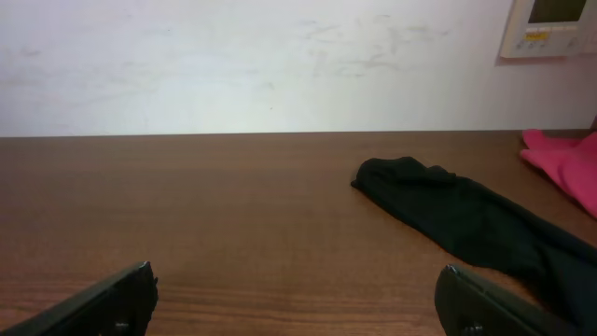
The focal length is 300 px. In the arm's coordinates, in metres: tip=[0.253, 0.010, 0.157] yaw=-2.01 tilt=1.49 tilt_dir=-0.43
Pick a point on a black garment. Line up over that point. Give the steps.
Black garment: at (479, 225)
Where the gripper would land: below the picture
Error right in the picture ≈ 0.199 m
Error up in the picture ≈ 0.199 m
Picture right, in the arm's axes = (cos(yaw), sin(yaw)) = (cos(-2.01), sin(-2.01)) = (-0.425, -0.905)
Picture up, in the arm's axes = (-sin(yaw), cos(yaw)) = (0.905, -0.425)
Move = error right × picture right + error up × picture up = 0.199 × (-0.425, -0.905) + 0.199 × (0.905, -0.425) = (0.096, -0.265) m
New position = tip + move = (0.253, 0.010) + (0.096, -0.265) = (0.349, -0.255) m
Length of the move = √(0.096² + (-0.265)²) = 0.282 m
Lined up before moving (within 0.02 m)? 0.282 ≥ 0.02, so no
